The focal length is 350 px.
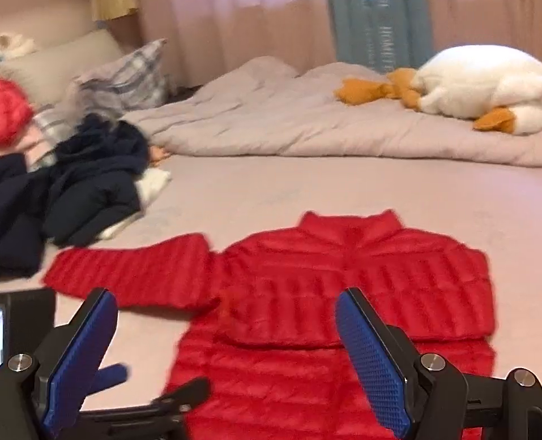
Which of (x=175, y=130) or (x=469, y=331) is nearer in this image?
(x=469, y=331)

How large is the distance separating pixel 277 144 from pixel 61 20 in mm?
1406

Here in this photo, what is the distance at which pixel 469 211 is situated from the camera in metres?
0.646

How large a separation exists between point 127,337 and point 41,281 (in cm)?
28.2

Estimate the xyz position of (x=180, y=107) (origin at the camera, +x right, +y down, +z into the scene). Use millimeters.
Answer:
(-340, -433, 1258)

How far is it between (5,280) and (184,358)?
53.7cm

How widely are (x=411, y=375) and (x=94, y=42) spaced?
186.9cm

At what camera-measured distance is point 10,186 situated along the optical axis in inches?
26.15

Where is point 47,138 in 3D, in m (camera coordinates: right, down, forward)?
(-0.694, -0.251, 0.911)

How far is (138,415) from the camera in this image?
0.165m

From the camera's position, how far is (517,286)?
460 mm

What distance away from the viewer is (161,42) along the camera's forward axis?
4.600 feet

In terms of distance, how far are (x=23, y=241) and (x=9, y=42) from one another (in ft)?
3.559

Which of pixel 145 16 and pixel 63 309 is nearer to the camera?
pixel 63 309

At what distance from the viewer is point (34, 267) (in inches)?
25.63

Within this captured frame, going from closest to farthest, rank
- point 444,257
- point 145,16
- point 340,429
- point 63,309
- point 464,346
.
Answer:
point 340,429 → point 464,346 → point 444,257 → point 63,309 → point 145,16

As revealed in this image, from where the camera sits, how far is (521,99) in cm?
74.3

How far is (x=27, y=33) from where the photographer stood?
1.186 m

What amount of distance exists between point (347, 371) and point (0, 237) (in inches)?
28.76

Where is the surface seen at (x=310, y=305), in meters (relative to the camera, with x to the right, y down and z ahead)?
(0.053, 0.114, 0.457)

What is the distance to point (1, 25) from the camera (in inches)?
41.43

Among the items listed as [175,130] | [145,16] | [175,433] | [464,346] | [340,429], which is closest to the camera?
[175,433]

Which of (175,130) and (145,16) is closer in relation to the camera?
(175,130)
